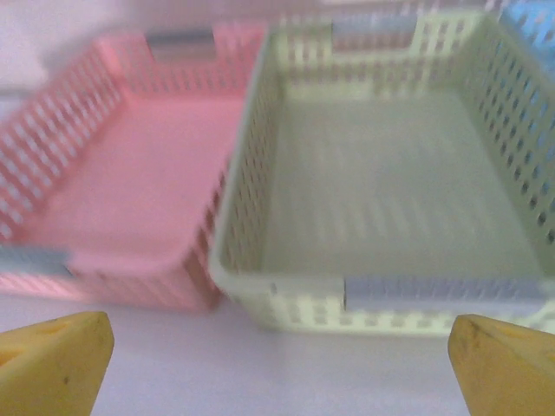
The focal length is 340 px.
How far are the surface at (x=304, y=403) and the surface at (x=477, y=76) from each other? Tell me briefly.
Best guess: 325 millimetres.
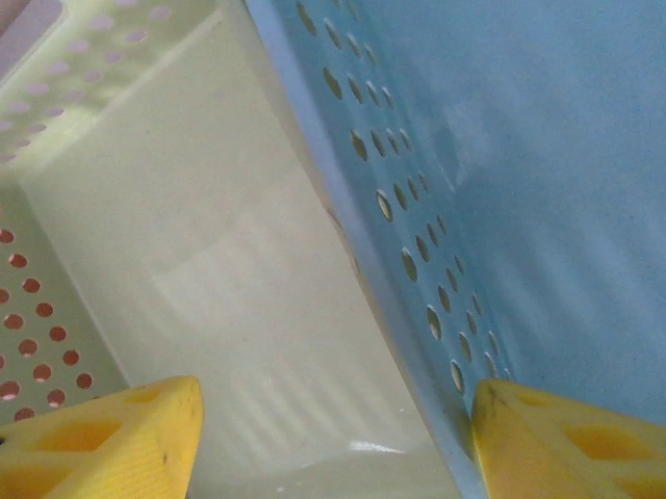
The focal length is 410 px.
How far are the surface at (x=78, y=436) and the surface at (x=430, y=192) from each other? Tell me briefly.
Best guess: 114 millimetres.
